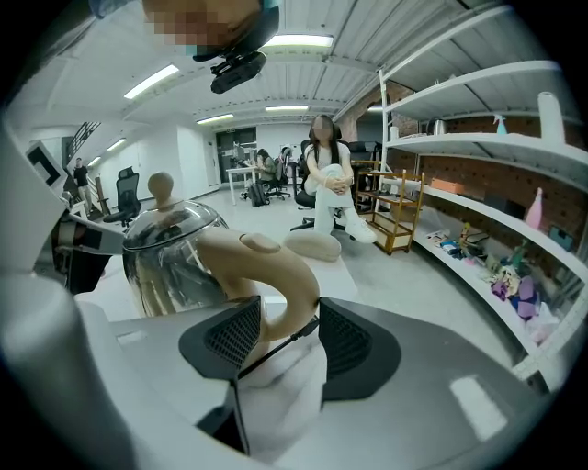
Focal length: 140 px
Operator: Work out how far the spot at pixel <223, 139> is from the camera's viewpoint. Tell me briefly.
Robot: Estimated at 4.52 m.
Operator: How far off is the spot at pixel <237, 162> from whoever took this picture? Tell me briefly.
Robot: It's 2.49 m away.
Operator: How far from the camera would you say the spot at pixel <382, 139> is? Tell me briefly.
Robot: Close to 1.58 m.
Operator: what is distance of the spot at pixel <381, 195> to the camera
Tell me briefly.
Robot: About 1.18 m.
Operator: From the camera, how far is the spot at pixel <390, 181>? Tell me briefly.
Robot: Roughly 1.34 m from the viewpoint.
